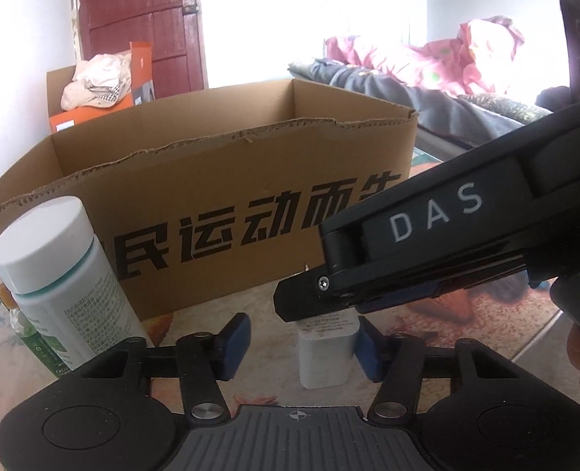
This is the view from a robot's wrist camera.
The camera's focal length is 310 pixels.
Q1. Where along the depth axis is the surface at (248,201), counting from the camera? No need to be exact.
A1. Approximately 17 cm.

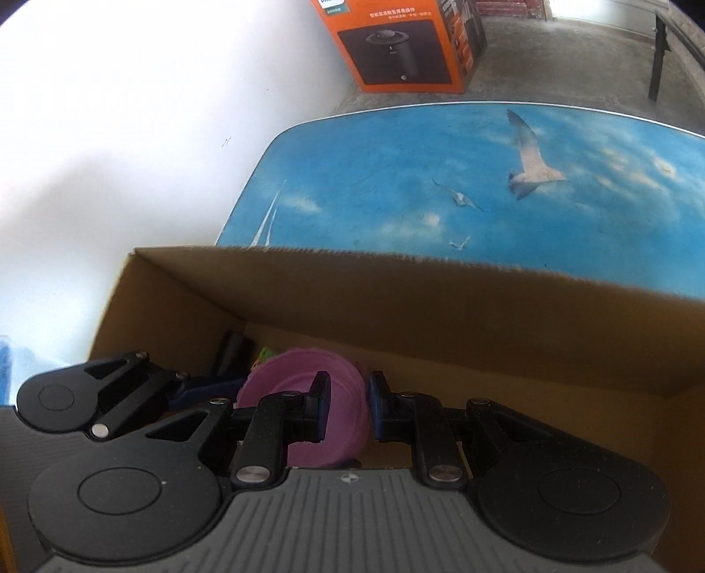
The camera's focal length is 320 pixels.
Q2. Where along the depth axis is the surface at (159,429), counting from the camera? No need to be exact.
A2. Approximately 7 cm.

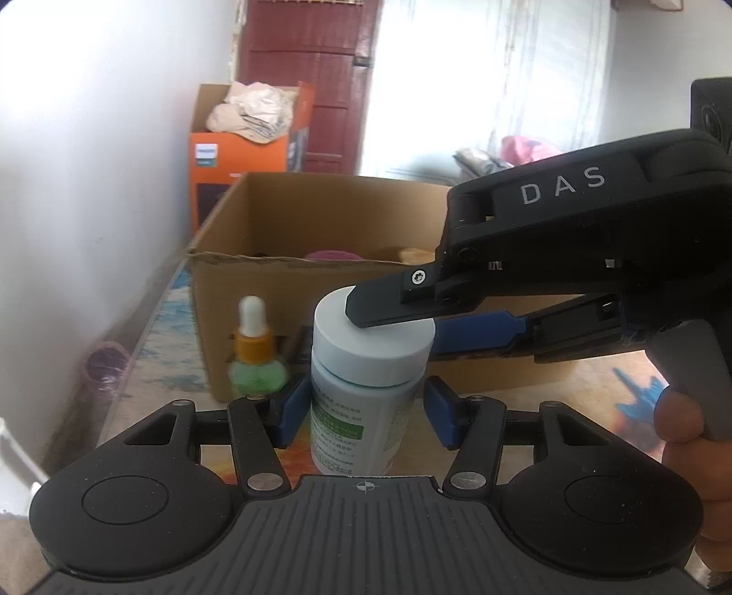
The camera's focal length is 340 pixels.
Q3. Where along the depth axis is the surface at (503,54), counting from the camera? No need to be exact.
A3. Approximately 159 cm.

